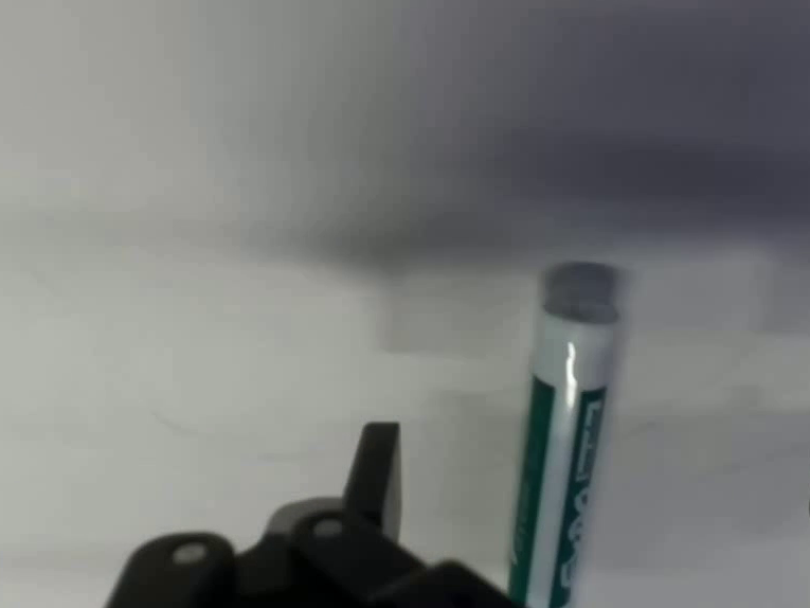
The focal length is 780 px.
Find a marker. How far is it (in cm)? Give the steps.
Position in the image: (580, 316)
Endpoints: (525, 439), (597, 447)
Apparent span = sqrt((597 - 525)^2 + (447 - 439)^2) = 72 px
Real span ≈ 1.7 cm
Depth = focal length * real span / apparent span = 780 * 1.7 / 72 = 18.4 cm
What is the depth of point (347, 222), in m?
0.180
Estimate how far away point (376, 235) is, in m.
0.181
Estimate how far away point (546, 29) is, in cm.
16.6
